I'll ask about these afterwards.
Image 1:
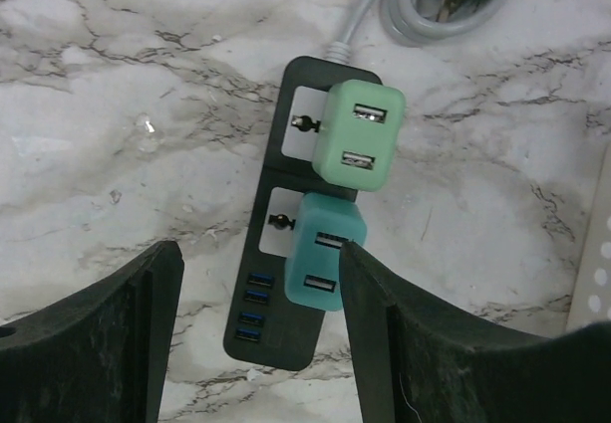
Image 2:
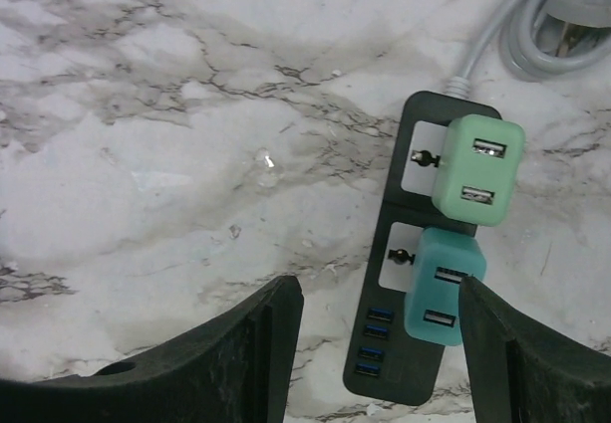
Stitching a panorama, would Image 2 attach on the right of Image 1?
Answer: No.
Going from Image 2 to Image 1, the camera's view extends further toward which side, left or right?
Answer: Right.
